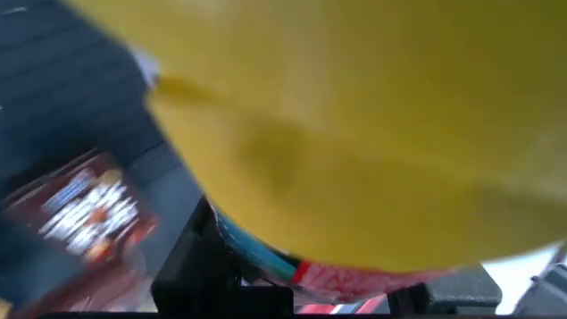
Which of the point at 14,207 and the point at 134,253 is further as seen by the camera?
the point at 134,253

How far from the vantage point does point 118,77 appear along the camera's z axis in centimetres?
35.2

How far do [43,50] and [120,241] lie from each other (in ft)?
0.730

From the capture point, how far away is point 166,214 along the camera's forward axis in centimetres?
43.0

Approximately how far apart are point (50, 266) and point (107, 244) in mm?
99

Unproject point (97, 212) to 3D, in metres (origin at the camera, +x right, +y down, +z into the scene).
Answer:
(-0.202, 0.057, 0.318)

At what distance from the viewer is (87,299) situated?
0.647ft

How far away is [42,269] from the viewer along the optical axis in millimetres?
369

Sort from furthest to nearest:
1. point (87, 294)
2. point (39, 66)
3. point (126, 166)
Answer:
point (126, 166)
point (39, 66)
point (87, 294)

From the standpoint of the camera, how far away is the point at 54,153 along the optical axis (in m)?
0.345

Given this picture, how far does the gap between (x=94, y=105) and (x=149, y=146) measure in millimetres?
93

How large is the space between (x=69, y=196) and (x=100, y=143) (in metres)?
0.106

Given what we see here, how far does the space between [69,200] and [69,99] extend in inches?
4.66

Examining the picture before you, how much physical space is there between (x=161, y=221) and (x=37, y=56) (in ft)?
0.794

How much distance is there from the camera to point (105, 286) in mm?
203

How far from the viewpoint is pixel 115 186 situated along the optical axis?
1.059 ft

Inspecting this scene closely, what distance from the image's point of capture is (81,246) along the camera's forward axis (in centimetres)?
32.4

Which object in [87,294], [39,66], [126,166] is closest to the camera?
[87,294]

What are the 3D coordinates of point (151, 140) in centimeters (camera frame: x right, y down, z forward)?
(-19.0, -2.7, 42.4)

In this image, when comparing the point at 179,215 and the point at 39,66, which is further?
the point at 179,215

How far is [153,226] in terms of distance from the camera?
38.5 cm

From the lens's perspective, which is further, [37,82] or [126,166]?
[126,166]

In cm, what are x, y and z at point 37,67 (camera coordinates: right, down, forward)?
(-25.0, -9.3, 29.8)
